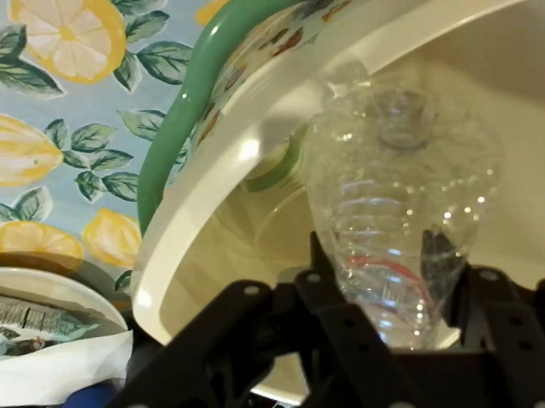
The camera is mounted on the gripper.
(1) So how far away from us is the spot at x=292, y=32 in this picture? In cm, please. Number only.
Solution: 24.9
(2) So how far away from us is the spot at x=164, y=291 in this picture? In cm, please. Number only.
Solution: 21.6
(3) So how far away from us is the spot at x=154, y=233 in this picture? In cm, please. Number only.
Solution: 20.6
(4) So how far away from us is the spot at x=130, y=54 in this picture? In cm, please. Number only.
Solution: 34.2
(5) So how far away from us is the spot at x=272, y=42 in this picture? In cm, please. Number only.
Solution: 26.2
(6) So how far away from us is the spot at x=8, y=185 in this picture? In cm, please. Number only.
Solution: 39.4
